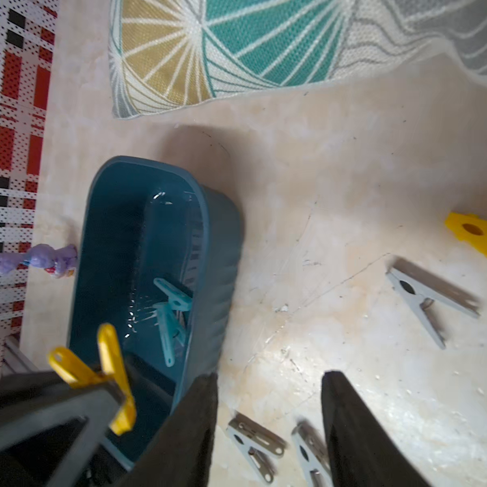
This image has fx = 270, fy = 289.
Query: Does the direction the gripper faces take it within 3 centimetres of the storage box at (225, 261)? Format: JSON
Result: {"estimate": false}
